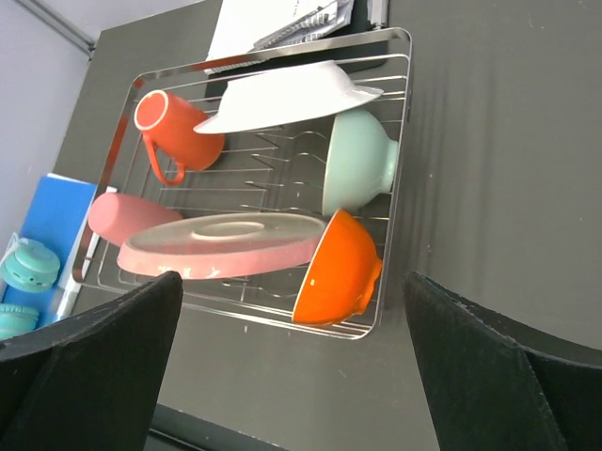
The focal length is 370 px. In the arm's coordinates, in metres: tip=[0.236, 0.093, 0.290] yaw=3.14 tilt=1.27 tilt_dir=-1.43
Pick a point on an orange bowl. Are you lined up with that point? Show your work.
Orange bowl: pixel (345, 265)
Going straight down, the gripper lands at: (405, 334)
Error right in the image ≈ -0.023 m
Error up in the image ≈ 0.047 m
Image right, in the arm's axes = (cos(yaw), sin(yaw)) = (cos(3.14), sin(3.14)) = (-1.000, 0.002)
Image up, in the arm's axes = (-sin(yaw), cos(yaw)) = (-0.002, -1.000)
Move = error right × image right + error up × image up = -0.023 × (-1.000, 0.002) + 0.047 × (-0.002, -1.000) = (0.023, -0.047) m
New position = tip + move = (0.236, 0.093) + (0.023, -0.047) = (0.259, 0.046) m
Distance to move = √(0.023² + (-0.047)²) = 0.052 m
Lined up (within 0.02 m)? 0.052 ≥ 0.02, so no
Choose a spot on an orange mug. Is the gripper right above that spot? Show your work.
Orange mug: pixel (166, 119)
Going straight down, the gripper lands at: (405, 334)
Error right in the image ≈ -0.243 m
Error up in the image ≈ 0.257 m
Image right, in the arm's axes = (cos(yaw), sin(yaw)) = (cos(3.14), sin(3.14)) = (-1.000, 0.002)
Image up, in the arm's axes = (-sin(yaw), cos(yaw)) = (-0.002, -1.000)
Move = error right × image right + error up × image up = -0.243 × (-1.000, 0.002) + 0.257 × (-0.002, -1.000) = (0.242, -0.257) m
New position = tip + move = (0.236, 0.093) + (0.242, -0.257) = (0.478, -0.164) m
Distance to move = √(0.242² + (-0.257)²) = 0.353 m
Lined up (within 0.02 m)? 0.353 ≥ 0.02, so no
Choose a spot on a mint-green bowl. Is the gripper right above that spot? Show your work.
Mint-green bowl: pixel (362, 154)
Going straight down, the gripper lands at: (405, 334)
Error right in the image ≈ -0.003 m
Error up in the image ≈ 0.148 m
Image right, in the arm's axes = (cos(yaw), sin(yaw)) = (cos(3.14), sin(3.14)) = (-1.000, 0.002)
Image up, in the arm's axes = (-sin(yaw), cos(yaw)) = (-0.002, -1.000)
Move = error right × image right + error up × image up = -0.003 × (-1.000, 0.002) + 0.148 × (-0.002, -1.000) = (0.003, -0.148) m
New position = tip + move = (0.236, 0.093) + (0.003, -0.148) = (0.239, -0.055) m
Distance to move = √(0.003² + (-0.148)²) = 0.148 m
Lined up (within 0.02 m)? 0.148 ≥ 0.02, so no
